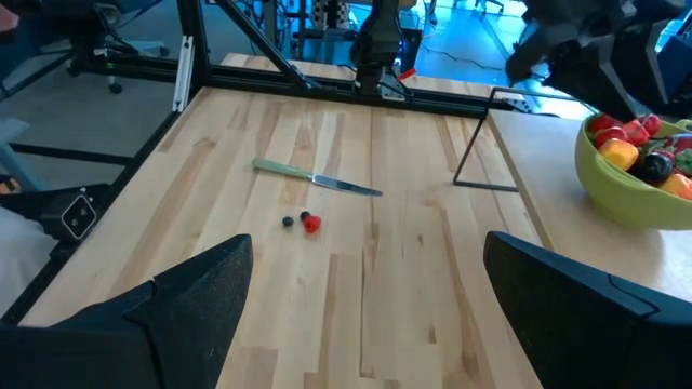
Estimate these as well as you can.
Is the green two-handled bowl at x=628, y=200 more or less of a hazard to an arm working on the right side of the view than to one on the left?
More.
To get the green two-handled bowl at x=628, y=200 more centred, should the arm rotate the camera a bit left?
No.
